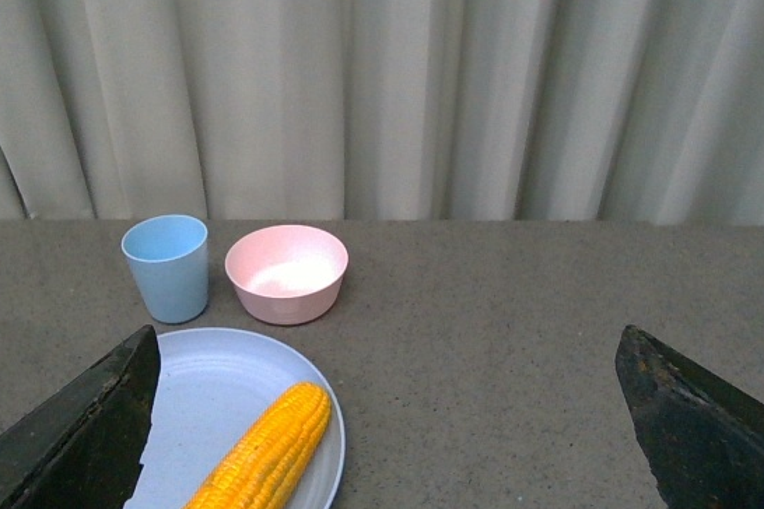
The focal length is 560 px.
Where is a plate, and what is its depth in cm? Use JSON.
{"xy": [224, 375], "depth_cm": 47.1}
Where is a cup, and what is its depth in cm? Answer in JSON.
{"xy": [174, 288], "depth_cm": 51.4}
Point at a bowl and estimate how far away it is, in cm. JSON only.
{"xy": [283, 267], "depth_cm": 60.8}
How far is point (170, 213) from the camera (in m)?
0.705
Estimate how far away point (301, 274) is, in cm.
59.9
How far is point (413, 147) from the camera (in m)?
0.662
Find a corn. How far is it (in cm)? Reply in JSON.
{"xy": [237, 505], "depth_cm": 32.5}
